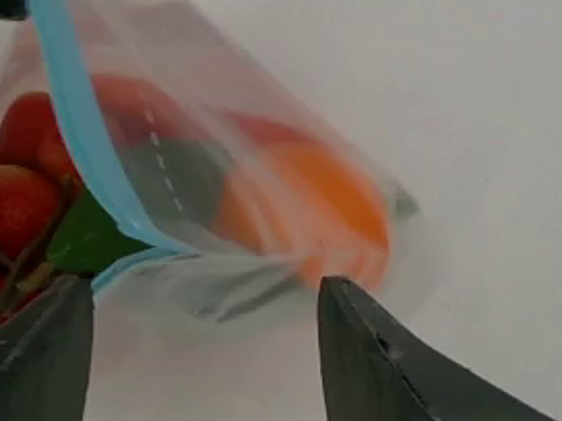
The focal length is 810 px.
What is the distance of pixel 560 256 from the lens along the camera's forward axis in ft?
1.556

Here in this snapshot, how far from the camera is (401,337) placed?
115 mm

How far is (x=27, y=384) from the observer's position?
96mm

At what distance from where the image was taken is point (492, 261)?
1.545 ft

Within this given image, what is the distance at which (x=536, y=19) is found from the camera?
1.745 ft

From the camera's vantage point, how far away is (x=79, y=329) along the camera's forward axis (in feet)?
0.435

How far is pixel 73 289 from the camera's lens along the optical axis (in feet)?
0.432

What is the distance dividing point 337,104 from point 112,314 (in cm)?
18.6

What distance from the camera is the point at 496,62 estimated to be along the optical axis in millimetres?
518

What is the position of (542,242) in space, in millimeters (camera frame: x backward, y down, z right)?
(-476, 18, 149)

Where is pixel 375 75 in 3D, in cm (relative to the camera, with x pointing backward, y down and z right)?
(-51.0, -8.5, 5.8)

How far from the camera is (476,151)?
19.49 inches

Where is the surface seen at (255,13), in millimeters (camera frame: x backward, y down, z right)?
(-521, -128, -17)

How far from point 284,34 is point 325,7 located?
3.4cm
